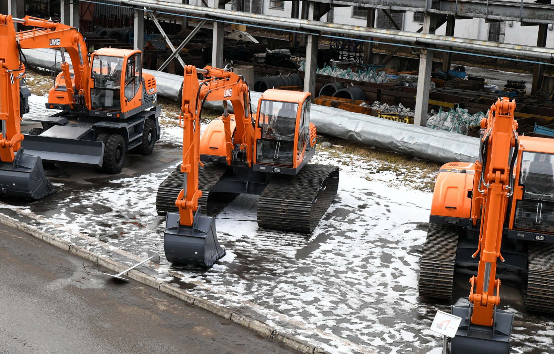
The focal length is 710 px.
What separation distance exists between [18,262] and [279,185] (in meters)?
5.19

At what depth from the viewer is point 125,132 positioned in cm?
1719

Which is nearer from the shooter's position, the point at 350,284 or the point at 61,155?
the point at 350,284

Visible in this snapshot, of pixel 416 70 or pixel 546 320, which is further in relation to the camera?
pixel 416 70

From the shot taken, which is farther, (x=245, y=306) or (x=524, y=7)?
(x=524, y=7)

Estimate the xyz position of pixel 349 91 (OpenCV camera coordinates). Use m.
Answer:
(2.36, -2.79, 23.40)

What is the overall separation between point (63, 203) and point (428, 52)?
10481 mm

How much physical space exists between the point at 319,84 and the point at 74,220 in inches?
538

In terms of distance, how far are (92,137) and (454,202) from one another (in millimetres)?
9160

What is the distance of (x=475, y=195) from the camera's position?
11.2 m

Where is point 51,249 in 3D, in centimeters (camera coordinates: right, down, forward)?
(-391, 126, 1229)

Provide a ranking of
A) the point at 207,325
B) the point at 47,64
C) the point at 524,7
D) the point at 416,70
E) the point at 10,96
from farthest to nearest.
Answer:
the point at 416,70 → the point at 47,64 → the point at 524,7 → the point at 10,96 → the point at 207,325

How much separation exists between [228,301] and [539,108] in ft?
48.1

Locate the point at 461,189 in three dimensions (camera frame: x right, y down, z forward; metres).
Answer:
(3.09, 0.20, 12.01)

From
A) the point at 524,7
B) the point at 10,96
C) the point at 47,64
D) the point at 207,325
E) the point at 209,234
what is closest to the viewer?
the point at 207,325

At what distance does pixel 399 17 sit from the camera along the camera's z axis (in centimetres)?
4201

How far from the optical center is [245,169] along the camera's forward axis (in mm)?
14625

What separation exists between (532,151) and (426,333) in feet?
11.4

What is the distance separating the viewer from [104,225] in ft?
43.8

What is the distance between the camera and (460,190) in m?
12.0

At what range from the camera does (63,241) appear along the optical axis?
12.4 m

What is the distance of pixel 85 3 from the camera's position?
40364mm

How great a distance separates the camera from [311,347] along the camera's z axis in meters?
9.28
